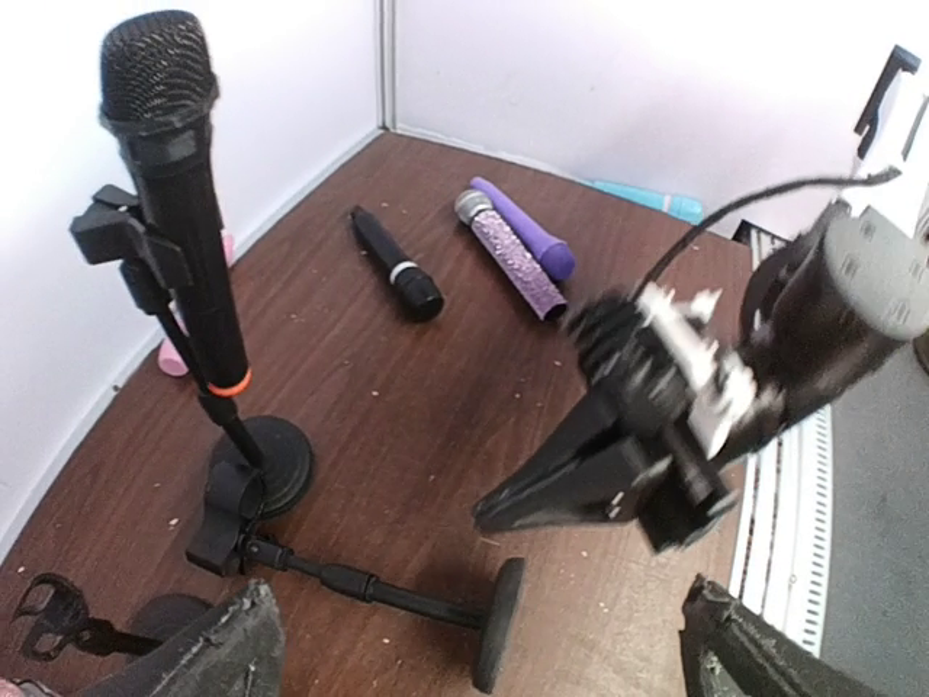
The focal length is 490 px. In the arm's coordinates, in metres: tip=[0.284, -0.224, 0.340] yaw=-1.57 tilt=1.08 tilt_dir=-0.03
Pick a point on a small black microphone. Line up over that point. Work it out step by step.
Small black microphone: pixel (156, 73)
Spot straight below the gripper: (461, 668)
Offset right in the picture ≈ -0.116 m
Offset up in the picture ≈ 0.140 m
Picture right, in the arm's axes = (cos(yaw), sin(yaw)) = (cos(-1.57), sin(-1.57)) = (0.001, -1.000)
Picture up, in the arm's axes = (-sin(yaw), cos(yaw)) = (1.000, 0.001)
Move = offset right · picture right + offset up · picture up = -0.116 · (0.001, -1.000) + 0.140 · (1.000, 0.001) = (0.140, 0.116) m
Target = tip + move = (0.284, -0.224) + (0.140, 0.116) = (0.424, -0.108) m
Distance to move = √(0.140² + 0.116²) = 0.182 m
Already lined up (within 0.02 m)? 0.182 ≥ 0.02, so no
